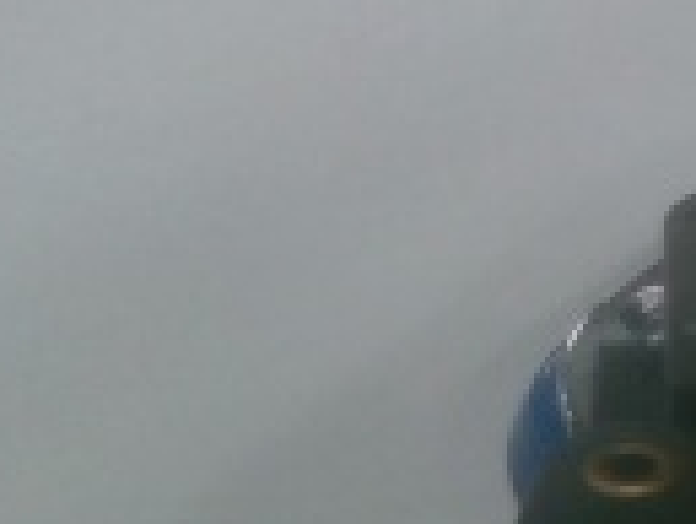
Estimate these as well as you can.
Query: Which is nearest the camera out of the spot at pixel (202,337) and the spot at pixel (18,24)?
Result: spot at pixel (202,337)
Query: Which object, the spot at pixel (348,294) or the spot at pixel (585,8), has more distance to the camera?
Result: spot at pixel (585,8)
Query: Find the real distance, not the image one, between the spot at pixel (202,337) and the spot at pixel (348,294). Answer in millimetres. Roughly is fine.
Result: 19
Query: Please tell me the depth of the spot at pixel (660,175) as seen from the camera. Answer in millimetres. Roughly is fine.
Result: 165
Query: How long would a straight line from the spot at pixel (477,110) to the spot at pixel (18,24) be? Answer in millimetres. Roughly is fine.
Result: 73
